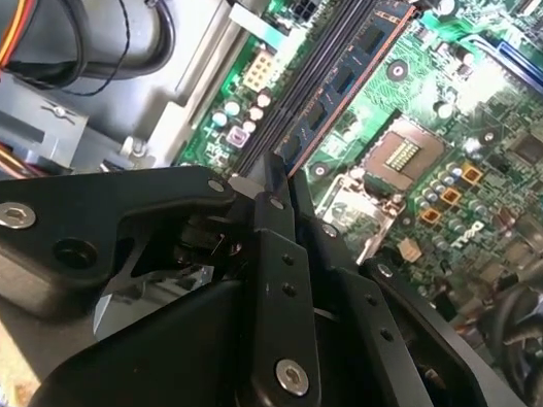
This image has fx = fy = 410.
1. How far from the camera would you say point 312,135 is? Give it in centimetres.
About 15.8cm.
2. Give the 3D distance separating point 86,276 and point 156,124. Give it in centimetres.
About 20.6cm.
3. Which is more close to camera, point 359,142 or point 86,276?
Point 86,276.
